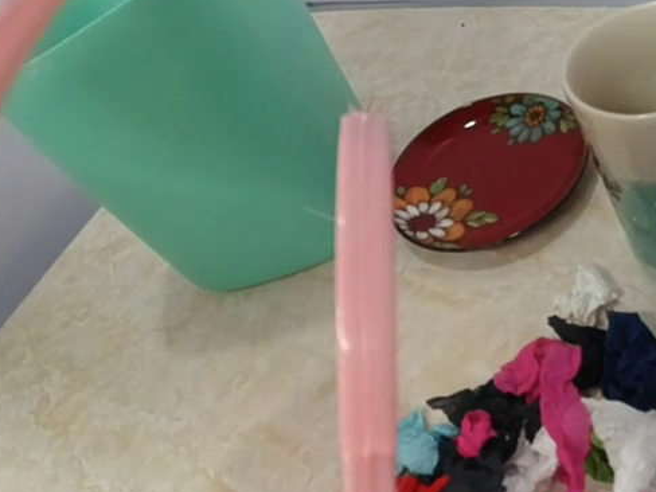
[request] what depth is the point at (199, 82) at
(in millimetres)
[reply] 411 millimetres
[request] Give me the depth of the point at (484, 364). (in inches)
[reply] 16 inches
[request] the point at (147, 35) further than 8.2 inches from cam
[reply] Yes
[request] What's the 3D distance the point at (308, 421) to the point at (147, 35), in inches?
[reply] 11 inches
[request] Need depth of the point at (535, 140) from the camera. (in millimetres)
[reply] 504 millimetres
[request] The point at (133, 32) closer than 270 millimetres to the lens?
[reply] No
